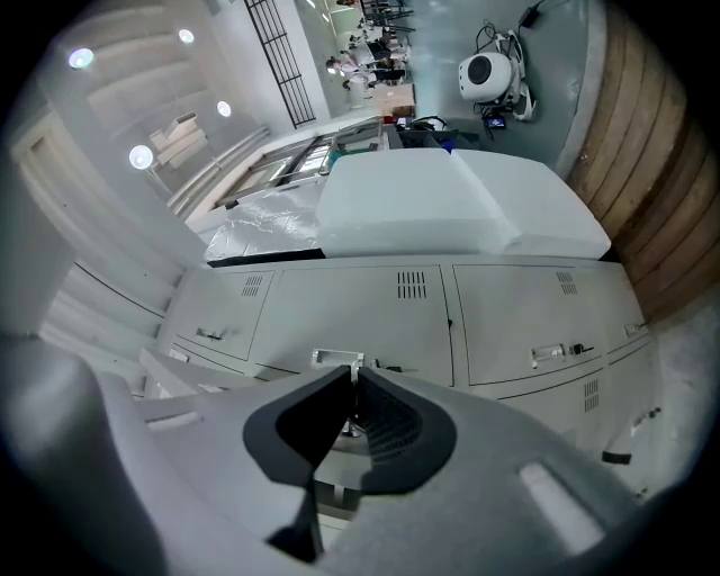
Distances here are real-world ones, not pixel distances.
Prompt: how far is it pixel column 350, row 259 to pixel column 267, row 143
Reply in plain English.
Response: That's roughly 5938 millimetres.

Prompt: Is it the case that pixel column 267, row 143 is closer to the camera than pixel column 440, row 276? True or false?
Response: False

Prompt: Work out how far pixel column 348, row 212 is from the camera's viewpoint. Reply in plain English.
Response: The depth is 440 millimetres.

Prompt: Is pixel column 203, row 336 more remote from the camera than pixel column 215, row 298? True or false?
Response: False

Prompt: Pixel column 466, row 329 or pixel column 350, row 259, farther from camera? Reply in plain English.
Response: Pixel column 350, row 259, it's more distant.

